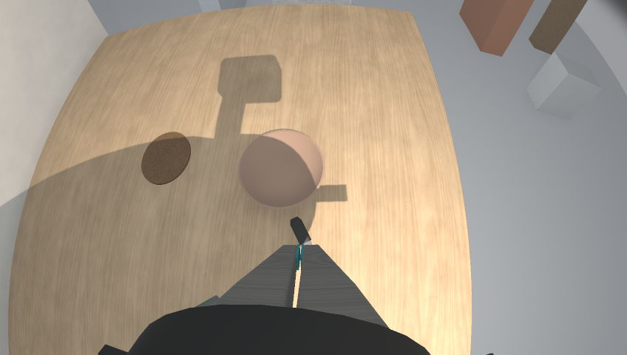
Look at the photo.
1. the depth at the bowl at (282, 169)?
Looks like 37.7 centimetres.
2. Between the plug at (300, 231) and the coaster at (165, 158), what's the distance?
Estimated: 25.3 centimetres.
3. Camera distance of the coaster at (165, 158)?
About 39.0 centimetres.
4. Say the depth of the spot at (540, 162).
Depth: 132.6 centimetres.
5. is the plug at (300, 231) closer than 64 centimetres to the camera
Yes.
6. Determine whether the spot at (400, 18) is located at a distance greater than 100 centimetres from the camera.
No.
